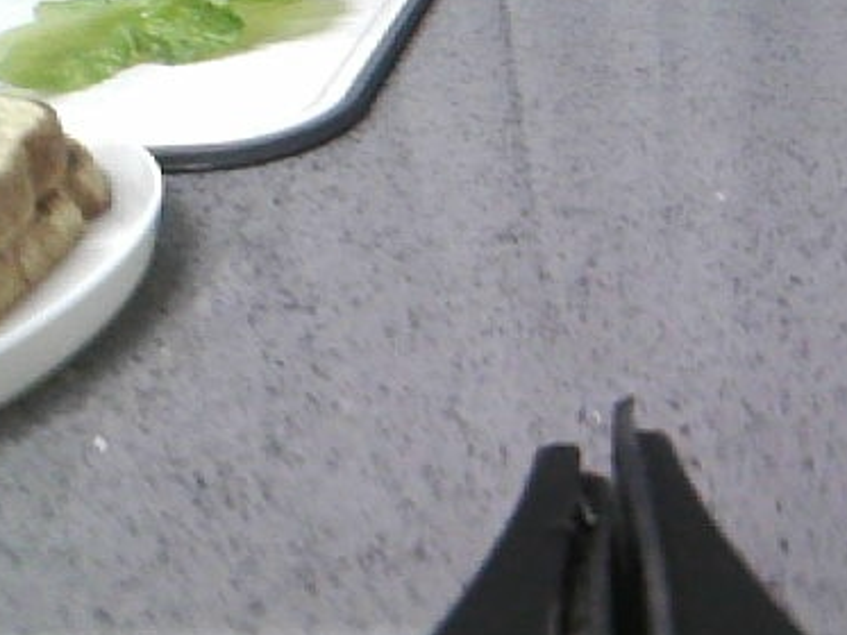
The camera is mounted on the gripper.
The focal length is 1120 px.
**Question:** can u tell if the plate @ <55, 320> is left or right of gripper
**Answer:** For the plate @ <55, 320>, it's left.

**Question:** How far left or right of the fingertips is the lettuce?
**Answer:** 21.1 cm to the left, roughly.

**Question:** Measured only along the gripper's pointing direction, how far away from the fingertips is the lettuce?
**Answer:** Estimated 35.1 cm.

